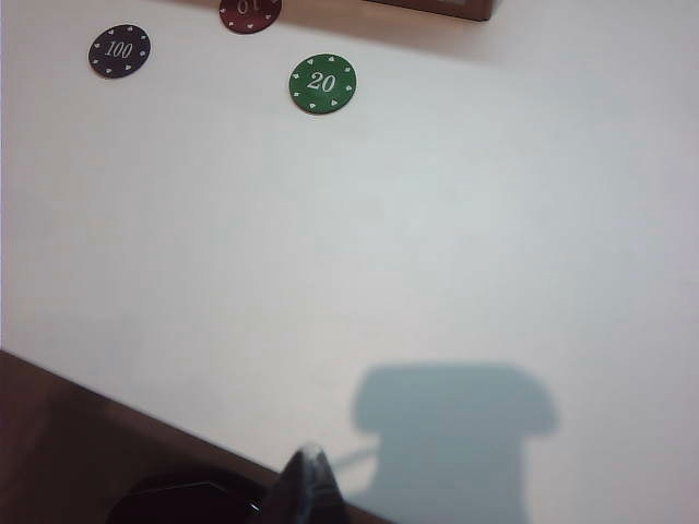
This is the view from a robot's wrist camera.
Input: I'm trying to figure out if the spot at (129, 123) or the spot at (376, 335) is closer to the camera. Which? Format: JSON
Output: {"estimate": "spot at (376, 335)"}
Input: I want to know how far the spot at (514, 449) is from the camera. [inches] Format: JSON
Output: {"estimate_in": 8.5}
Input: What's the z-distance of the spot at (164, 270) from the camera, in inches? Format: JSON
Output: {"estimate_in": 10.2}
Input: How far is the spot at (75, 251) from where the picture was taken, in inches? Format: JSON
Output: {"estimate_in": 10.6}
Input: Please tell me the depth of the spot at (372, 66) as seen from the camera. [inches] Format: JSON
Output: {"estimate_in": 11.3}
